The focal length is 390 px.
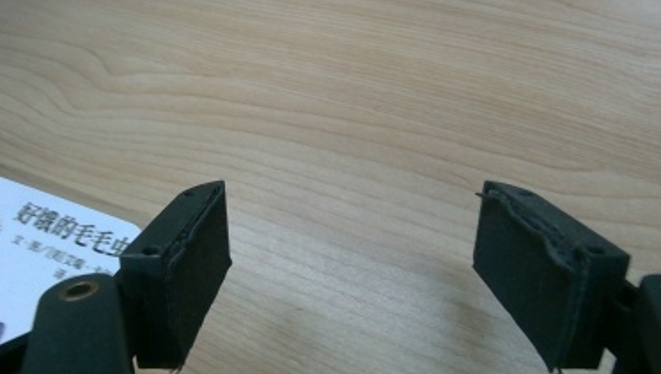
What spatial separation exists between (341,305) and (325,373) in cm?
2.0

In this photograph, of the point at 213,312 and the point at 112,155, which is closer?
the point at 213,312

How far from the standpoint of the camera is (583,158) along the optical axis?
139 mm

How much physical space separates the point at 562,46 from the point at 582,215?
0.080m

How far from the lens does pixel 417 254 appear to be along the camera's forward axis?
129 millimetres

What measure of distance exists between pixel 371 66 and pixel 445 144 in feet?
0.171

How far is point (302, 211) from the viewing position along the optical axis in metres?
0.142

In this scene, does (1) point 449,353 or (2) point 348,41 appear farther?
(2) point 348,41

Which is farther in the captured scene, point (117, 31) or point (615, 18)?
point (117, 31)

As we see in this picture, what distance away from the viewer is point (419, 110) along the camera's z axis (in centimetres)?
15.8

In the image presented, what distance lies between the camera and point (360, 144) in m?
0.153

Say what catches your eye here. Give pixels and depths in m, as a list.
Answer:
- picture book (23, 241): 0.136 m

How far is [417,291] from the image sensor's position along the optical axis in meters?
0.123

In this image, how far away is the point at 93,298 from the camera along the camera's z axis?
0.060m

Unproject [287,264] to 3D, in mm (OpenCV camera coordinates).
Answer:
(-15, 27, 132)

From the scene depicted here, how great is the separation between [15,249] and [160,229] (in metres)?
0.103

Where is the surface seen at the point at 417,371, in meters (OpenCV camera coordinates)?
(0.025, 0.053, 0.112)

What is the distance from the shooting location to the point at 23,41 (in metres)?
0.219
